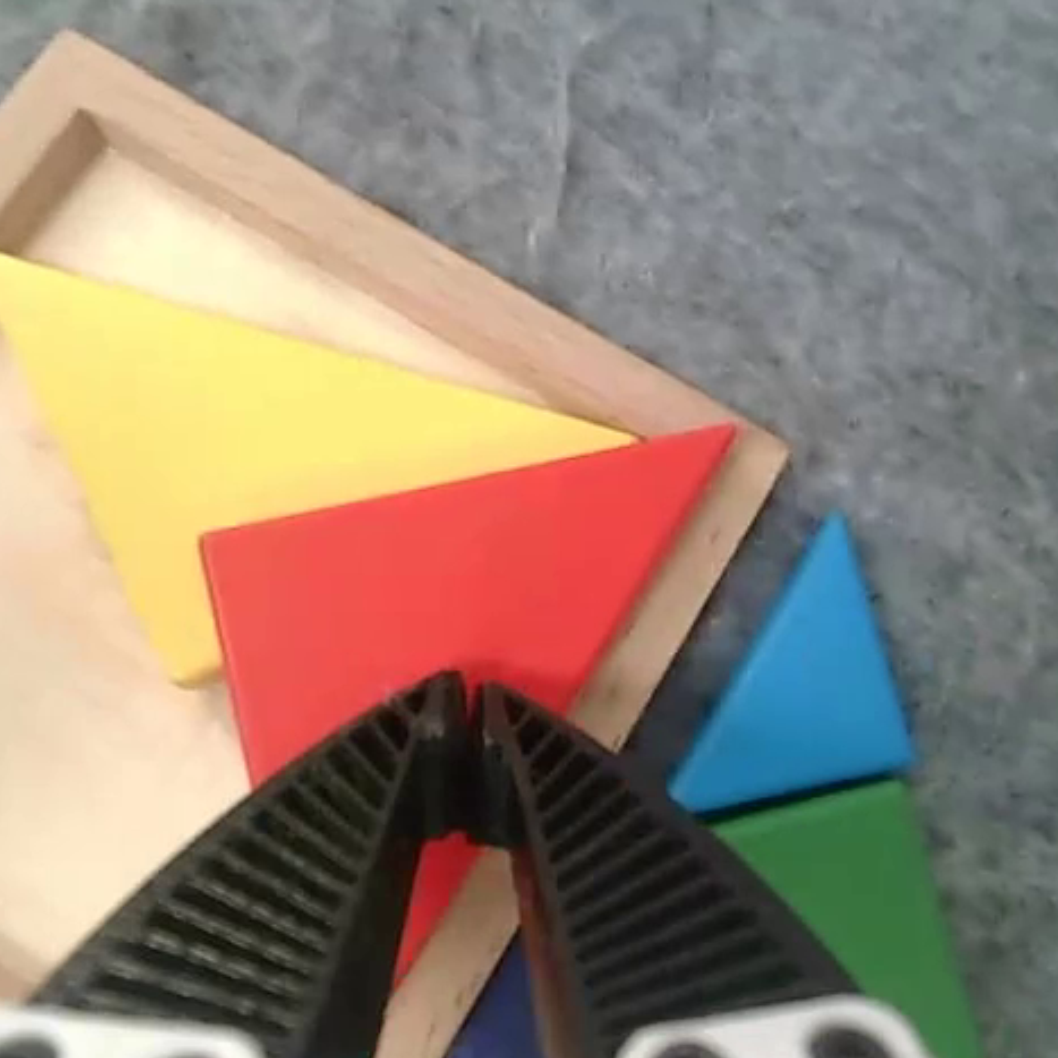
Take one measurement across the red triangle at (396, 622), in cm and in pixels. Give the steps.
Real span: about 5.7 cm
Edge pixels: (226, 658), (654, 568)
Span in the image = sqrt((654 - 226)^2 + (658 - 568)^2) = 437 px
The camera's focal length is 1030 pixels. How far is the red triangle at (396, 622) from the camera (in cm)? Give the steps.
Distance = focal length * real span / span in the image = 1030 * 5.7 / 437 = 13.4 cm
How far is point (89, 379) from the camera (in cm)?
14.6
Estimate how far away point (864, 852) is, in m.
0.132
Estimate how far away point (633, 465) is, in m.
0.136
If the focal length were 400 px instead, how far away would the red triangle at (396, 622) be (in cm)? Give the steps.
Distance = focal length * real span / span in the image = 400 * 5.7 / 437 = 5.2 cm
